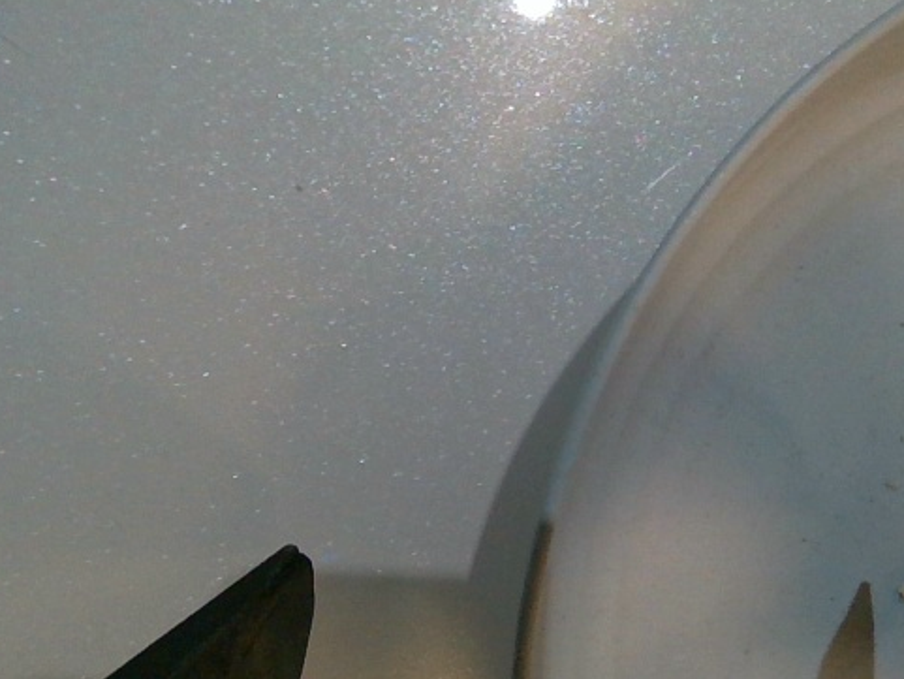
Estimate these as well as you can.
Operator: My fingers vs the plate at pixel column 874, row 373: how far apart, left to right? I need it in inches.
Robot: Right: 1.6 in
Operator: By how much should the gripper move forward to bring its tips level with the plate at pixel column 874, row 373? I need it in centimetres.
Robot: 2.4 cm
